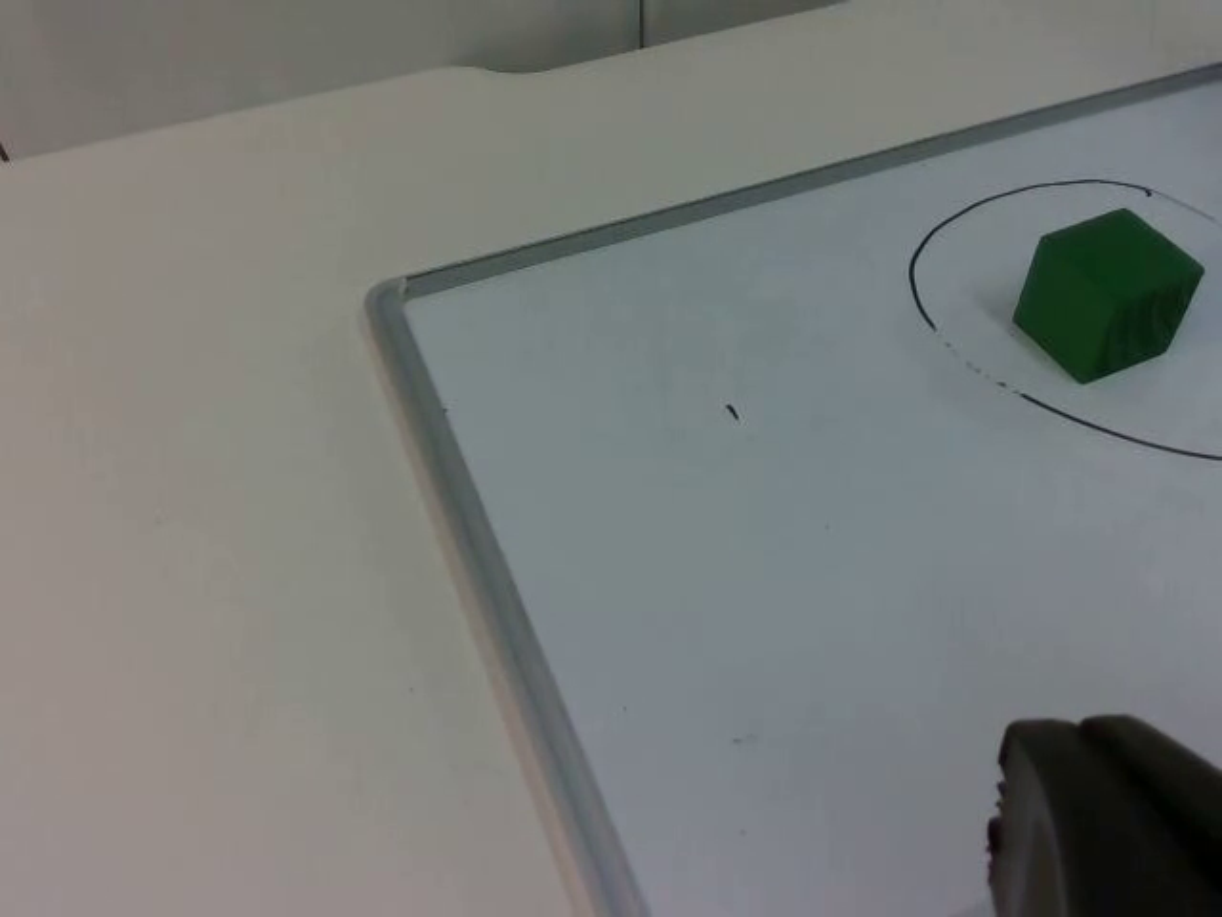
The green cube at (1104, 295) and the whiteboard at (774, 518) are 17.3 centimeters apart.
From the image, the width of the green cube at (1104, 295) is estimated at 7.8 centimeters.
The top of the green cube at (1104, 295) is 5.4 centimeters above the table.
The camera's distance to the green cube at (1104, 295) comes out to 50.5 centimeters.
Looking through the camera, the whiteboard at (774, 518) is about 48.5 centimeters away.
